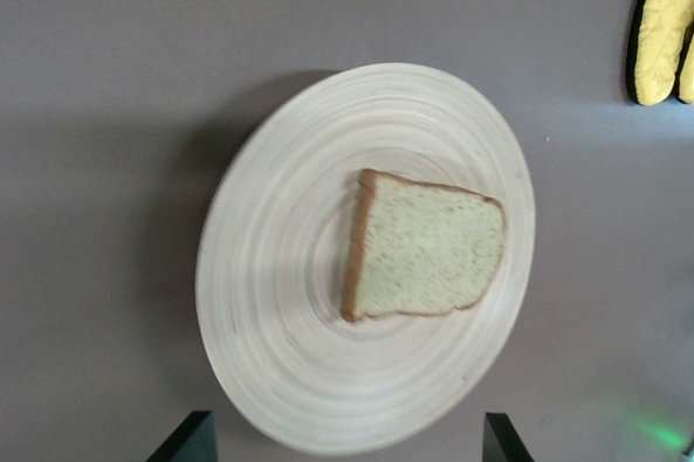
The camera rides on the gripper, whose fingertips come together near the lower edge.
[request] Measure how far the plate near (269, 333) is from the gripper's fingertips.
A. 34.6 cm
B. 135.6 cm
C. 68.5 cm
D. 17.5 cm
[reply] D
